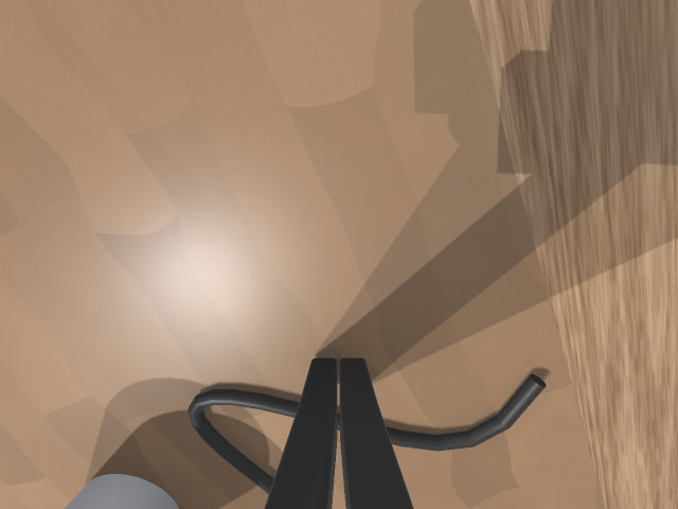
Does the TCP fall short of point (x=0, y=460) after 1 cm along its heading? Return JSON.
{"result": true}

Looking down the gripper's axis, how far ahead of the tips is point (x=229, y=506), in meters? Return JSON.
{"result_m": 0.018}

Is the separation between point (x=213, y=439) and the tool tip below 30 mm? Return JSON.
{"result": false}

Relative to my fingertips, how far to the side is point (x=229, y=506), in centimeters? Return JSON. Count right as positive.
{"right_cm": -4.9}

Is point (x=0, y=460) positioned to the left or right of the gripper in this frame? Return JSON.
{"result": "left"}

